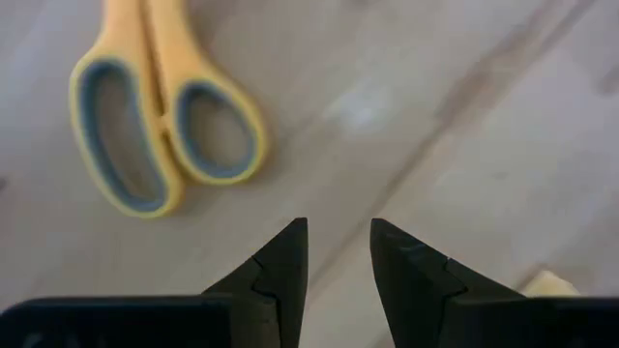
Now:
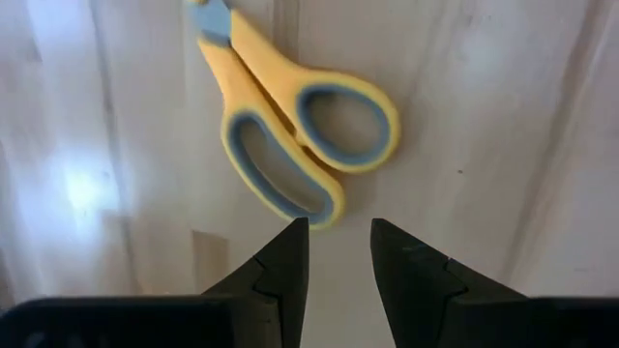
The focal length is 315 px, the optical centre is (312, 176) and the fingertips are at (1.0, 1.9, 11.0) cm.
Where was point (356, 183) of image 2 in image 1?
[197, 190]
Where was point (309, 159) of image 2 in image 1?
[164, 148]
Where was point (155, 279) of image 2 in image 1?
out of view
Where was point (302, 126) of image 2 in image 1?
[176, 113]
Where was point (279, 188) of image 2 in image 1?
[114, 161]
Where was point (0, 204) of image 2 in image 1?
out of view
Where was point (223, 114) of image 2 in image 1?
[91, 51]
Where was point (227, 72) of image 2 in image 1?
[122, 13]
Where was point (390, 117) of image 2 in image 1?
[259, 149]
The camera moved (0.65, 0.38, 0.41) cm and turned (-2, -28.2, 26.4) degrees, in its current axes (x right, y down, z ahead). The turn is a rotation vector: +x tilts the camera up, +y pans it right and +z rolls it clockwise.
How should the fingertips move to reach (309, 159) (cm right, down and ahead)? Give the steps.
Match in image 1: (164, 148)
Lens distortion: small, but the parallax is too slight for a reliable depth
Depth ≈ 13.6 cm
Right of the camera = (x - centre x) × depth / focal length = (309 - 312) × 13.6 / 315 = -0.1 cm
Down from the camera = (y - centre y) × depth / focal length = (159 - 176) × 13.6 / 315 = -0.7 cm
From the fingertips = (right, down, depth) - fingertips = (-0.1, -0.7, 13.6) - (1.0, 1.9, 11.0) = (-1.1, -2.6, 2.6) cm
Between the fingers? no
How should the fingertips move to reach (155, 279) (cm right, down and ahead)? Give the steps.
Match in image 1: out of view, so can't triangulate
Depth ≈ 19.2 cm
Right of the camera ≈ -9.7 cm
Down from the camera ≈ 6.4 cm
From the fingertips = (right, down, depth) - fingertips = (-9.7, 6.4, 19.2) - (1.0, 1.9, 11.0) = (-10.7, 4.5, 8.2) cm
Between the fingers? no
